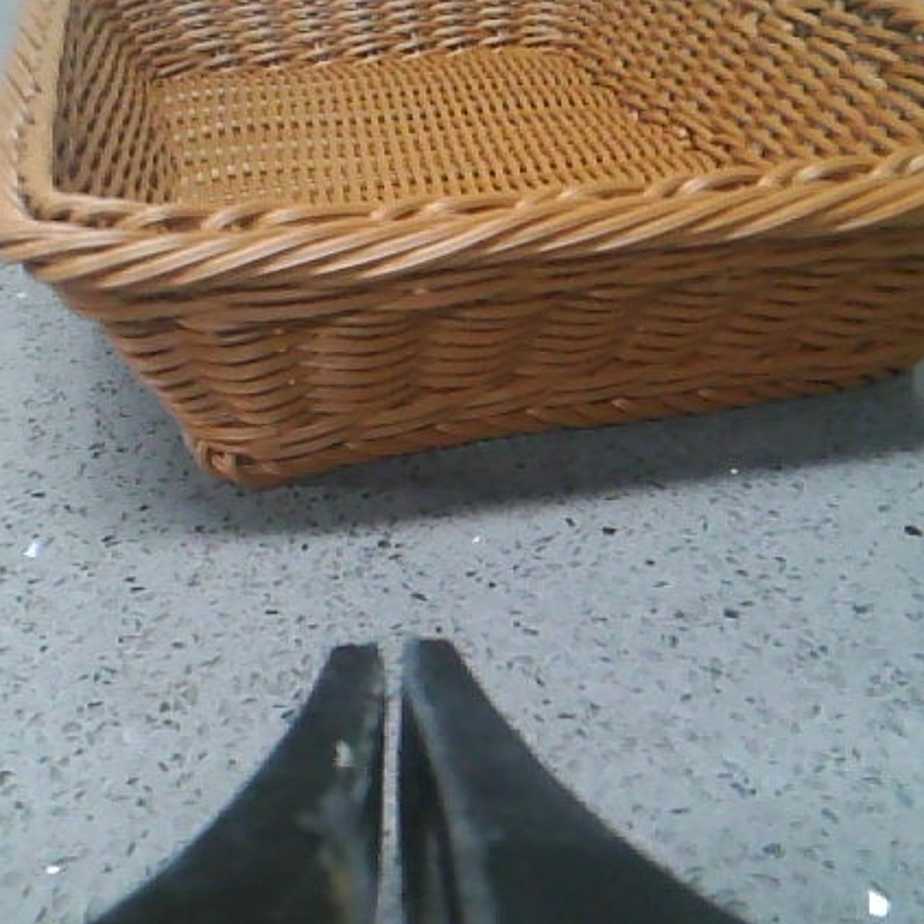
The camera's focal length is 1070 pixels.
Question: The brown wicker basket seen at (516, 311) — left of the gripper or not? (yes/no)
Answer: No

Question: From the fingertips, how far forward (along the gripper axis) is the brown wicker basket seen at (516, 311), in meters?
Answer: Approximately 0.09m

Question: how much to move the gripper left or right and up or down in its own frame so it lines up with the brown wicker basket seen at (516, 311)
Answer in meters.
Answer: 0.02m to the right, 0.03m up

